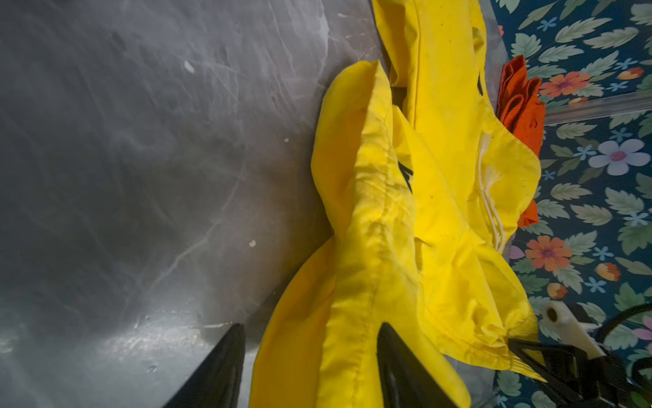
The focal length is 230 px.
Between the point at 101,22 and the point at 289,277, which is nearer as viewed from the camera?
the point at 101,22

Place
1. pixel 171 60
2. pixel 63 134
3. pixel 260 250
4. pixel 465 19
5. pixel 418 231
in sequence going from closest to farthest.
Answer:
pixel 63 134, pixel 171 60, pixel 260 250, pixel 418 231, pixel 465 19

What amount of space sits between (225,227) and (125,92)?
81 millimetres

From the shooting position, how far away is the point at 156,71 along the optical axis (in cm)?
11.8

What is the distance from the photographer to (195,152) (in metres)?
0.131

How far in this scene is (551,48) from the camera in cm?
50.5

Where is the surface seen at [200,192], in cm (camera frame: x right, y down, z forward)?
(-6.6, -0.8, 13.4)

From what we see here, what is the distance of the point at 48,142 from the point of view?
9.6 centimetres

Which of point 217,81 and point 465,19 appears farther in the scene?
point 465,19

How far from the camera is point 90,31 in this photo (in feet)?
0.335

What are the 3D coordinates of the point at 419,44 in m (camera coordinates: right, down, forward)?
(0.101, -0.143, 0.214)

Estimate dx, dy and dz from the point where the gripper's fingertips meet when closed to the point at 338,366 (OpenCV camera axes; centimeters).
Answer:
(1.2, 1.4, 0.5)

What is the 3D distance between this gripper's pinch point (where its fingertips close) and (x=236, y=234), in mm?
80

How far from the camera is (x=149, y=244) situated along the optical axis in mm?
120

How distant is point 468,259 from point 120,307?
0.360 metres

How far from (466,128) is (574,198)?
1.859 feet

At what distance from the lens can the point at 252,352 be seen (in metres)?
0.160

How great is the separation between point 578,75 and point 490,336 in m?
0.656

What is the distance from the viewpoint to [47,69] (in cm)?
9.5

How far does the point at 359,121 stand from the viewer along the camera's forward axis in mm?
159

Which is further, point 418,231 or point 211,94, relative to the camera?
point 418,231

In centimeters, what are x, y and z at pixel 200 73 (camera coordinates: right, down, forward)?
(-6.4, -7.1, 13.0)

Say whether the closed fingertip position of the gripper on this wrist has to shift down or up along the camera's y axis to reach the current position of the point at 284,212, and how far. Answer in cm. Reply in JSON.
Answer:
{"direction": "up", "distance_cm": 4.7}

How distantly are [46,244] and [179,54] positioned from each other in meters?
0.105

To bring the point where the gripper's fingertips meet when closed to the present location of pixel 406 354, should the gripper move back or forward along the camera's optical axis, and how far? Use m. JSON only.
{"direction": "back", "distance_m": 0.021}

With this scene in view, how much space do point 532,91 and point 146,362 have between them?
0.715m

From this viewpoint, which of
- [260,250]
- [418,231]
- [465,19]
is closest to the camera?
[260,250]
